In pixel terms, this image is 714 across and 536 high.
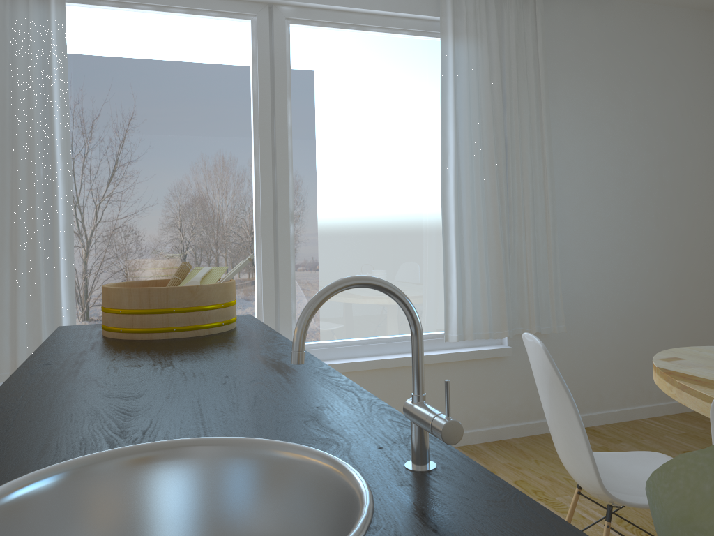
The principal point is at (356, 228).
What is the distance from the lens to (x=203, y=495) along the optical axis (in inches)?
30.2

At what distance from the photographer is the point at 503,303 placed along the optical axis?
349cm

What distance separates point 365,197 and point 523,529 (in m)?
2.98

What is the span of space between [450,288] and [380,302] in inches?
15.8

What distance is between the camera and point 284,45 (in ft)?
10.9

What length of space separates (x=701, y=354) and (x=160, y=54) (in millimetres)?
2800

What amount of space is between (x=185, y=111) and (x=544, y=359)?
222 centimetres

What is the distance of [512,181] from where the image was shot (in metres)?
3.59

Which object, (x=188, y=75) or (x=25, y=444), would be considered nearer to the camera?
(x=25, y=444)

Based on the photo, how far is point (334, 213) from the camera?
3417 mm

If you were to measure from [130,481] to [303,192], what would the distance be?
8.73 ft

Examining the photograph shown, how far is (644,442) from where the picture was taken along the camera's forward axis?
3516mm

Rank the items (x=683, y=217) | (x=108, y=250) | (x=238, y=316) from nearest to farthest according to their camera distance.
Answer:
(x=238, y=316) → (x=108, y=250) → (x=683, y=217)

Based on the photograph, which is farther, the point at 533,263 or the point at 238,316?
the point at 533,263

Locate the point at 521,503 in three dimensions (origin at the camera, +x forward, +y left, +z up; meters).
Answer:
(0.59, -0.16, -0.26)

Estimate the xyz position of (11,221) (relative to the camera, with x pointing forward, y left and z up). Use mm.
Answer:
(2730, 1528, 33)

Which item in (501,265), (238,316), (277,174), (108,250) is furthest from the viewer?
(501,265)

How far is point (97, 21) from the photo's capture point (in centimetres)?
304

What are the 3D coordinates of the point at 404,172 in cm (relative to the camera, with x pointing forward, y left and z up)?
(356, -28, 33)

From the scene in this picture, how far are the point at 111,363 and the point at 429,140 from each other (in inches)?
103

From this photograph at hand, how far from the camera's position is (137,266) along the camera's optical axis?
3.07 metres

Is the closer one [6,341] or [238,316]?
[238,316]

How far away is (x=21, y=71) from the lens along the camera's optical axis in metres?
2.77
